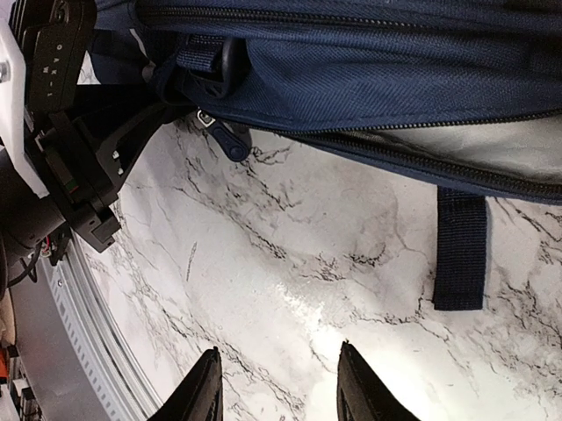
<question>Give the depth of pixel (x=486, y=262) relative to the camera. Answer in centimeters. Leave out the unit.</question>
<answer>11.6</answer>
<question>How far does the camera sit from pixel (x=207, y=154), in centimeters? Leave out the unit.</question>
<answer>19.9</answer>
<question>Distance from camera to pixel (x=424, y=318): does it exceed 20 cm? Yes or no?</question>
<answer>No</answer>
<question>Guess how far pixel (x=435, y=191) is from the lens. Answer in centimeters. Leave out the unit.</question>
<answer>13.1</answer>
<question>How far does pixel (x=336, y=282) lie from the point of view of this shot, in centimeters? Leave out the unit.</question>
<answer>15.2</answer>
